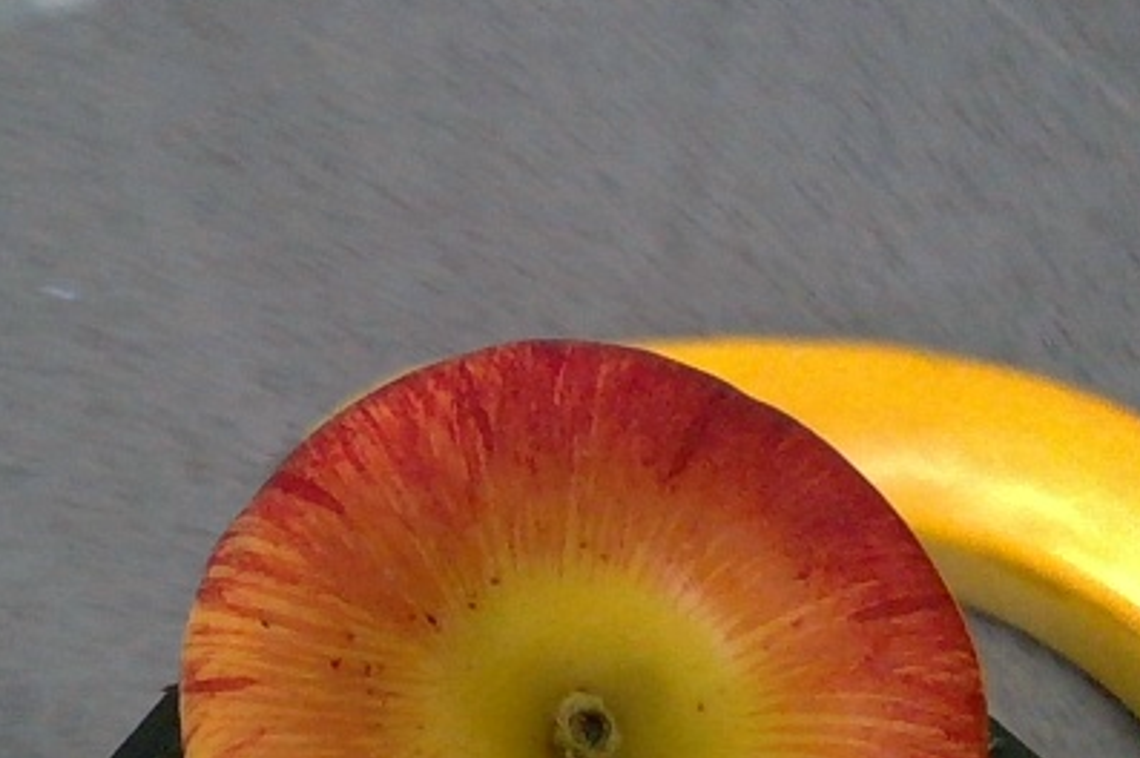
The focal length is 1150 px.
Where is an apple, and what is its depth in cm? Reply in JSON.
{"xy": [587, 690], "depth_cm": 7.9}
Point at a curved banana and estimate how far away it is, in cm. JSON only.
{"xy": [1072, 518], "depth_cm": 17.7}
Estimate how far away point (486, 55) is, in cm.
29.7
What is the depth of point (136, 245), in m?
0.27
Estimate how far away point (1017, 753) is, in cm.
8.2
